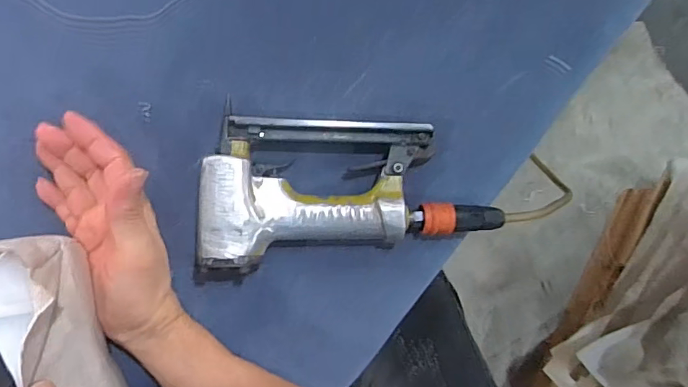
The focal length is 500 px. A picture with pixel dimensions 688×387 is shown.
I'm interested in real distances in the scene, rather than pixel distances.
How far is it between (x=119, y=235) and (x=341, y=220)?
16.7cm

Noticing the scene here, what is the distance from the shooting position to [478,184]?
45.3 cm

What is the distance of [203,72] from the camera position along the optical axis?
0.427 meters

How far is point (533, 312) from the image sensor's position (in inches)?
48.41

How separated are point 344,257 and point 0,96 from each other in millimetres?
317

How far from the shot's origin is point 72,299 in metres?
0.353

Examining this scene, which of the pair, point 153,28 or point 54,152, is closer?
point 54,152

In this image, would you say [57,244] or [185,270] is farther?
[185,270]

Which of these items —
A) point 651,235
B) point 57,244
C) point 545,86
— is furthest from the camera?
point 651,235

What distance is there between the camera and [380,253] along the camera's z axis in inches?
17.37

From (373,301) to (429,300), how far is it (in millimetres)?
79

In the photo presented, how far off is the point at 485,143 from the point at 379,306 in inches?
7.03

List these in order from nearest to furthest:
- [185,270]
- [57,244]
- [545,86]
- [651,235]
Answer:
[57,244]
[185,270]
[545,86]
[651,235]

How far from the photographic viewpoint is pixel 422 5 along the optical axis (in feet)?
1.508

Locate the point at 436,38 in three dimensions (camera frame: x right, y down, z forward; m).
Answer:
(0.086, -0.143, 0.460)

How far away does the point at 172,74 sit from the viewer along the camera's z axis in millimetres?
422

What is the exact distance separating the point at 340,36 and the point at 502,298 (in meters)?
0.979

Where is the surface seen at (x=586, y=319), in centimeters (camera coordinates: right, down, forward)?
(55.0, 28.6, 112.9)

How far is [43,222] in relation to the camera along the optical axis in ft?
1.322

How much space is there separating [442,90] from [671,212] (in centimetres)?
90.7

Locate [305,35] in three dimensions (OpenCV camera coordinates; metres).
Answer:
(-0.035, -0.144, 0.451)

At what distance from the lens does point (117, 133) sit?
16.14 inches
